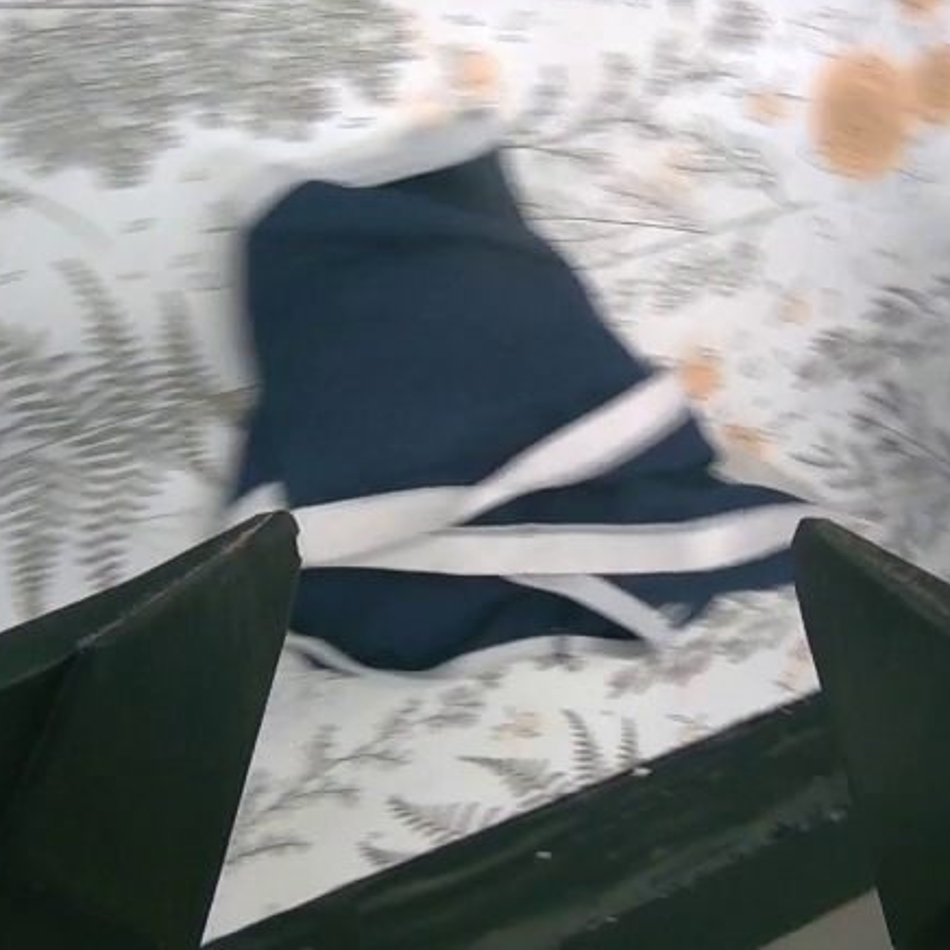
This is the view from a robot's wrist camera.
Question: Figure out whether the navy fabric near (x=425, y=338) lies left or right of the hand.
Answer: The navy fabric near (x=425, y=338)? left.

